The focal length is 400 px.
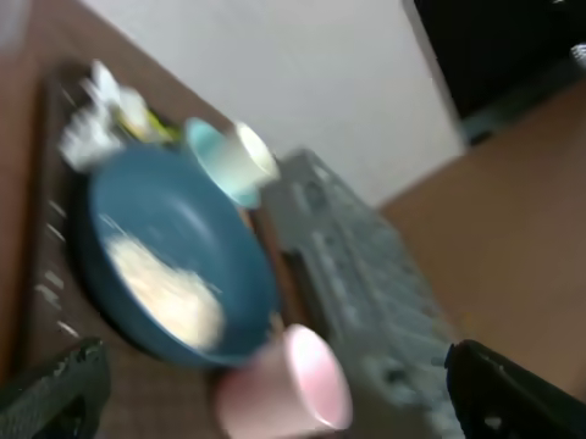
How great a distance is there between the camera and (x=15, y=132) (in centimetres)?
29.0

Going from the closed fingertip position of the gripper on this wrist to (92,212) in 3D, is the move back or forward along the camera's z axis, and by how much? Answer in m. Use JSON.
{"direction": "forward", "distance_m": 0.153}

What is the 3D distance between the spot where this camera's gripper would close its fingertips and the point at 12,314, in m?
0.20

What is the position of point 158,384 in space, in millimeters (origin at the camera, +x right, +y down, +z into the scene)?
(-95, 116, 274)

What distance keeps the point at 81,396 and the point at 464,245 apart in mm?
1035

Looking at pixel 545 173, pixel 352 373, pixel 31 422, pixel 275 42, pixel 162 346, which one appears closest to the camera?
pixel 31 422

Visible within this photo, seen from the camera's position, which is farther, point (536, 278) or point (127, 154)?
point (536, 278)

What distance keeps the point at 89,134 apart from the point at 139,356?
18.1cm

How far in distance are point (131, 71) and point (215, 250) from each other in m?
0.28

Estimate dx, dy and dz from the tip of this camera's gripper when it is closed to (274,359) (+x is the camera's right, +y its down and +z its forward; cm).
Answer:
(-1.0, 6.8, 19.4)

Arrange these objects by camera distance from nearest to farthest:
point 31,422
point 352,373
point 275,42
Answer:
point 31,422 < point 352,373 < point 275,42

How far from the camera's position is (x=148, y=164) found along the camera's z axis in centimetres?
35.1

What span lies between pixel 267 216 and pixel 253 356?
1.127 ft

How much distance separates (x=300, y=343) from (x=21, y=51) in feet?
1.16

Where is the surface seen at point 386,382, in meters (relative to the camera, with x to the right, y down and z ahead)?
(0.109, 0.192, 0.468)

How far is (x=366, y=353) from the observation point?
1.605 feet

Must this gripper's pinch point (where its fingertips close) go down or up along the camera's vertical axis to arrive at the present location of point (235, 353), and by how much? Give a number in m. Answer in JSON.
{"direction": "down", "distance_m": 0.078}

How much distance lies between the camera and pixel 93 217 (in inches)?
9.71

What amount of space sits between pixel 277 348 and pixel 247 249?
0.14 metres

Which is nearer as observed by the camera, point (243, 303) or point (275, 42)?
point (243, 303)

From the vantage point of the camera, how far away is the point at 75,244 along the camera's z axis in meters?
0.26

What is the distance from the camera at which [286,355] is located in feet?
0.93

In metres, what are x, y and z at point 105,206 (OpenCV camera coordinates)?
(-0.152, -0.010, 0.316)

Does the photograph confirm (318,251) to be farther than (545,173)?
No

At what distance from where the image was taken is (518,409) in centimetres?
7.2

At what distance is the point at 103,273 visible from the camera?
246 mm

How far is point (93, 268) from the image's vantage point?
25.0 cm
